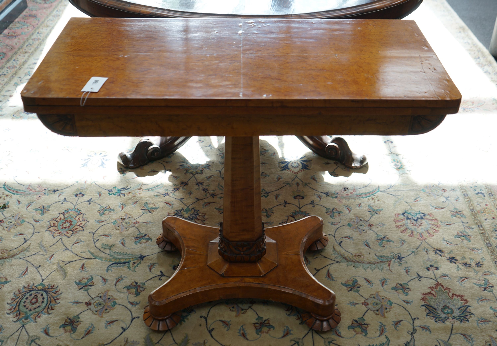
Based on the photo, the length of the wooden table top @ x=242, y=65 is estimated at 3 ft.
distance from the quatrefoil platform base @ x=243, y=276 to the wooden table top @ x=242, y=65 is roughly 2 ft
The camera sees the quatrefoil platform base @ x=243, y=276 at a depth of 6 ft.
